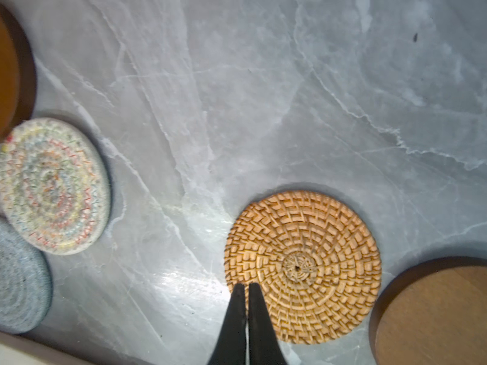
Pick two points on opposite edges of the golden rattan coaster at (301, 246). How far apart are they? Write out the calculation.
Actual size ≈ 10.7 cm
Opposite edges: (247, 207), (361, 320)
Size in pixels = √((361 − 247)² + (320 − 207)²) = 161 px
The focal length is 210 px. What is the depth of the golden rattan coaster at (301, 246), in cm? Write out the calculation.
Depth = focal length × actual size ÷ size in pixels = 210 × 10.7 ÷ 161 = 14.0 cm
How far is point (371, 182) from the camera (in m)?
0.133
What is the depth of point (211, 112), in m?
0.143
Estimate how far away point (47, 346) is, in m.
0.194
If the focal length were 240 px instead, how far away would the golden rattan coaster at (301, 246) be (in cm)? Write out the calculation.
Depth = focal length × actual size ÷ size in pixels = 240 × 10.7 ÷ 161 = 16.0 cm
